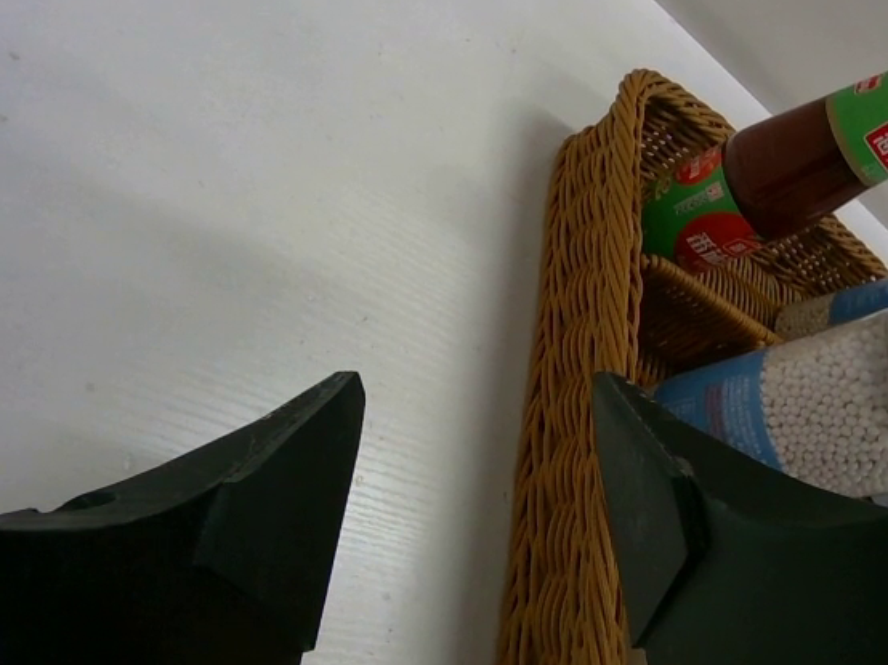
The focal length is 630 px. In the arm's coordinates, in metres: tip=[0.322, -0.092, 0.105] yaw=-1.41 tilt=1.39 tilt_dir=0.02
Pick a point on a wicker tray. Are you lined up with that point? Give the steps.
Wicker tray: at (622, 311)
Where the gripper would land if lowered straight down: (314, 458)
Error right in the picture: about 0.090 m
Error up in the picture: about 0.058 m
Picture right, in the arm's axes = (cos(yaw), sin(yaw)) = (cos(-1.41), sin(-1.41)) = (0.160, -0.987)
Picture up, in the arm's axes = (-sin(yaw), cos(yaw)) = (0.987, 0.160)
Move = error right * picture right + error up * picture up = 0.090 * (0.160, -0.987) + 0.058 * (0.987, 0.160) = (0.072, -0.080) m
Goal = tip + move = (0.322, -0.092) + (0.072, -0.080) = (0.394, -0.172) m
Distance to move = sqrt(0.072^2 + (-0.080)^2) = 0.108 m
Lined up (within 0.02 m)? 0.108 >= 0.02, so no
